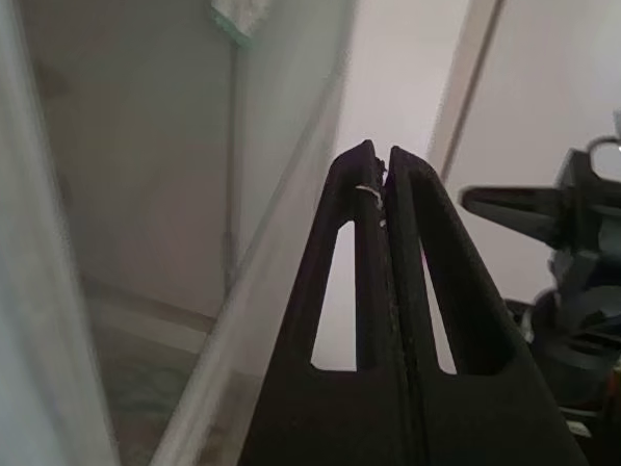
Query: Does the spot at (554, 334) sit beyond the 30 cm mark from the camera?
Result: Yes
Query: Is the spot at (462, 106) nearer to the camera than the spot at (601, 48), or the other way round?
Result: The spot at (601, 48) is the nearer one.
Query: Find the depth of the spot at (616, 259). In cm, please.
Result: It's 44.5 cm away.
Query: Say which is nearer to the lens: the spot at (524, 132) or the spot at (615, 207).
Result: I'd say the spot at (615, 207).
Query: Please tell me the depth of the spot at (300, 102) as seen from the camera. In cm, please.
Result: Looks like 74.2 cm.
